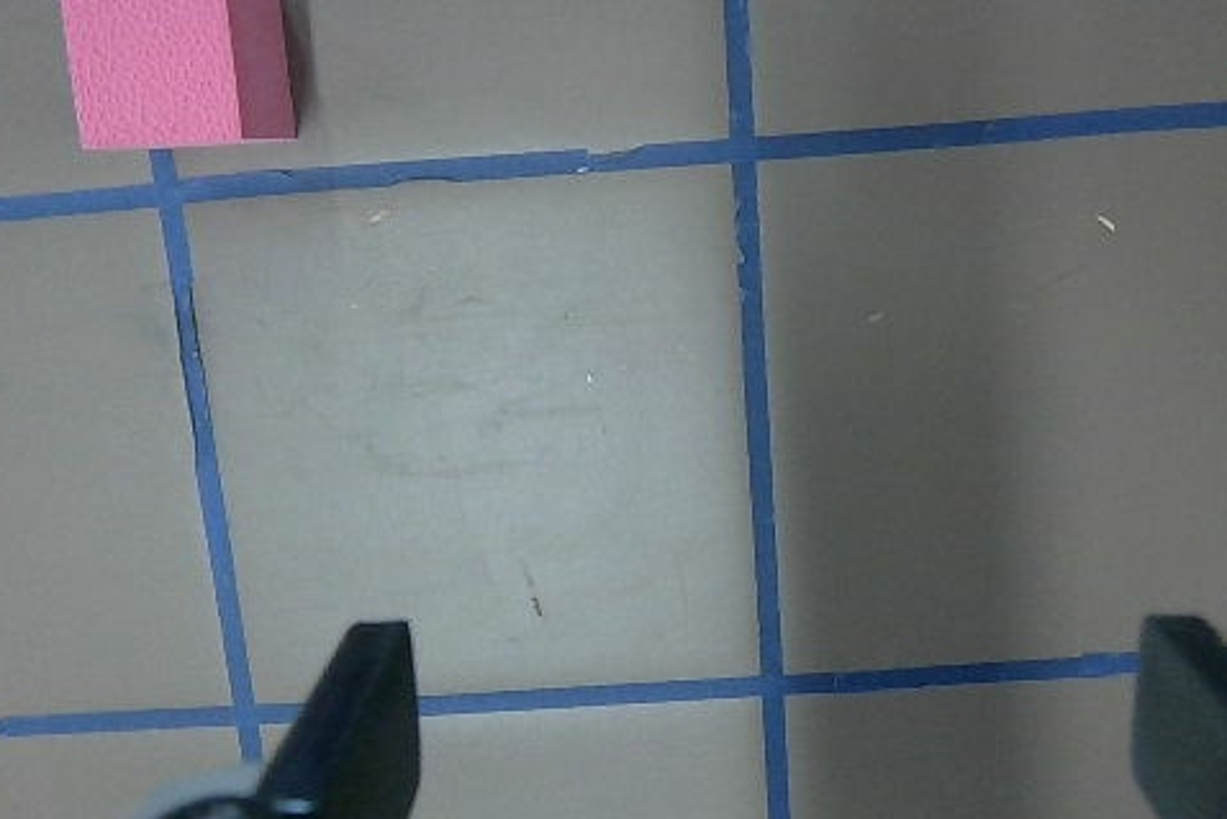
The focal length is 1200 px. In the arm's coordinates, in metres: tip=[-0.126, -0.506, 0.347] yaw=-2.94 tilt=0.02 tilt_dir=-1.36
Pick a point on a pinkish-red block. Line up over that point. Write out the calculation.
Pinkish-red block: pixel (173, 55)
Going straight down, the gripper lands at: (735, 286)
Error right in the picture ≈ -0.202 m
Error up in the picture ≈ 0.095 m
Picture right, in the arm's axes = (cos(yaw), sin(yaw)) = (cos(-2.94), sin(-2.94)) = (-0.980, -0.200)
Picture up, in the arm's axes = (-sin(yaw), cos(yaw)) = (0.200, -0.980)
Move = error right × picture right + error up × picture up = -0.202 × (-0.980, -0.200) + 0.095 × (0.200, -0.980) = (0.217, -0.053) m
Target = tip + move = (-0.126, -0.506) + (0.217, -0.053) = (0.091, -0.559) m
Distance to move = √(0.217² + (-0.053)²) = 0.223 m
Already lined up (within 0.02 m)? 0.223 ≥ 0.02, so no
